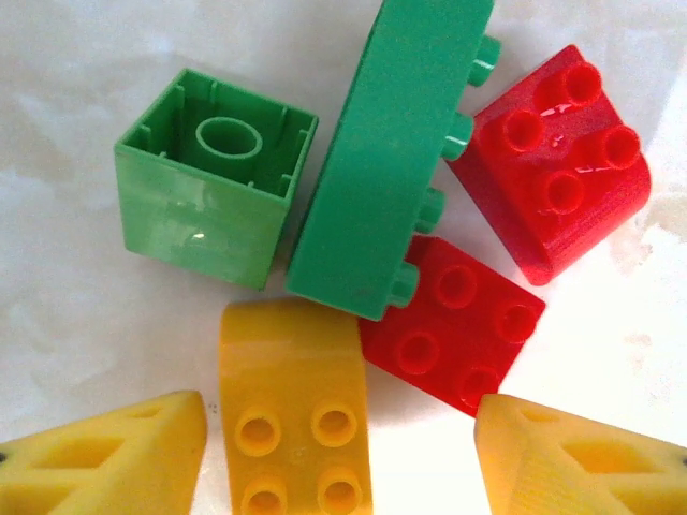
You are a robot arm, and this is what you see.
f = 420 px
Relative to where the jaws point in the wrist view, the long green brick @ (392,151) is 0.056 m up.
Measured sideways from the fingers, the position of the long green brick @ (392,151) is 0.009 m to the right.
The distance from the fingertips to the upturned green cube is 0.057 m.
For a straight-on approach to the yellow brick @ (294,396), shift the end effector 0.010 m to the left and 0.007 m up.
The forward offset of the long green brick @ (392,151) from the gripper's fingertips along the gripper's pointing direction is 0.008 m.
